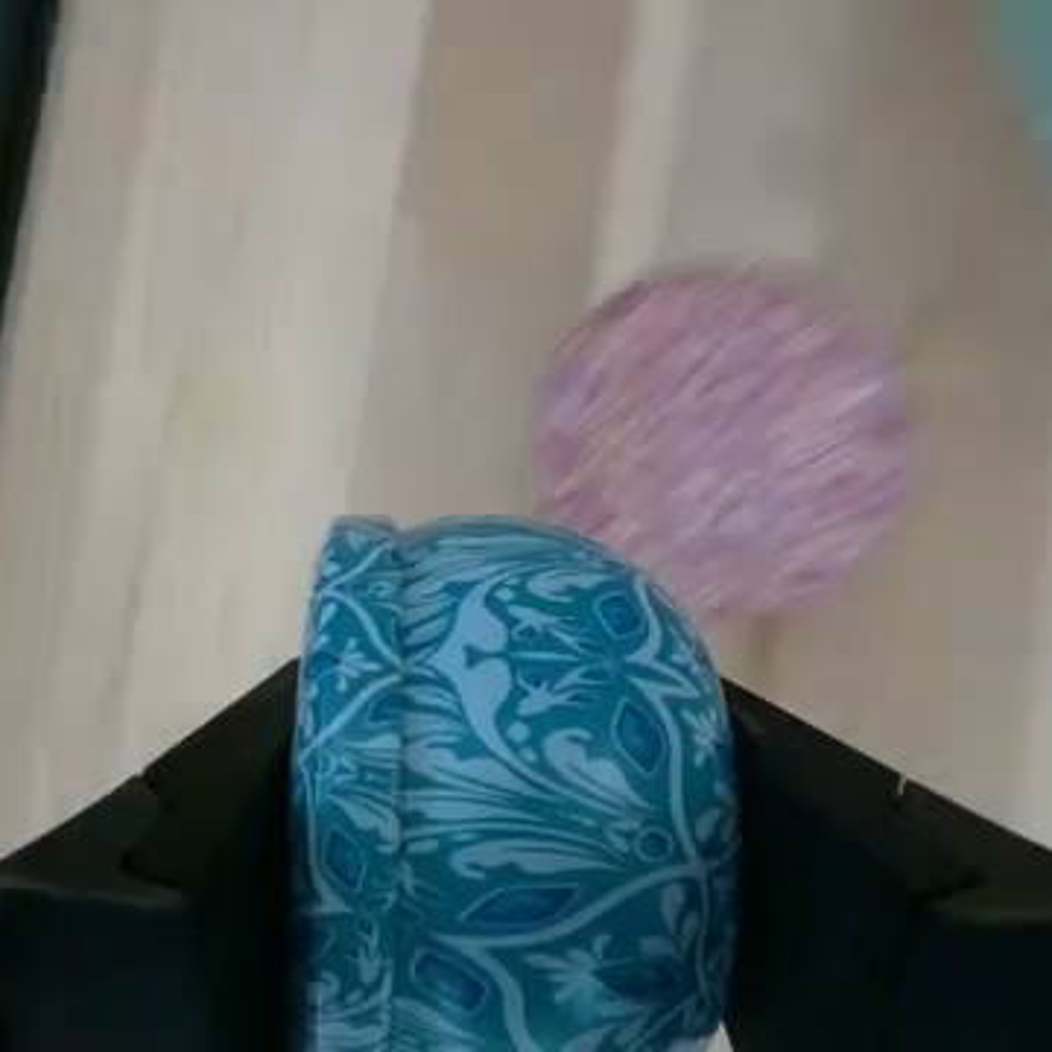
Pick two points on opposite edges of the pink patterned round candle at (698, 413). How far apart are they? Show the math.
Physical size ≈ 5.9 cm
Edges: (580, 331), (877, 537)
Size in pixels = √((877 − 580)² + (537 − 331)²) = 361 px
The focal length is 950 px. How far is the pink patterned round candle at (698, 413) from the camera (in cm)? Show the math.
Depth = focal length × physical size ÷ size in pixels = 950 × 5.9 ÷ 361 = 15.5 cm
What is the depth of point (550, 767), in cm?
7.5
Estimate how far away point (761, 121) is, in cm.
19.6
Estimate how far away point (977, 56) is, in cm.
18.7
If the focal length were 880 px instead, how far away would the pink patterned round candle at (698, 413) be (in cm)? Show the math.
Depth = focal length × physical size ÷ size in pixels = 880 × 5.9 ÷ 361 = 14.4 cm
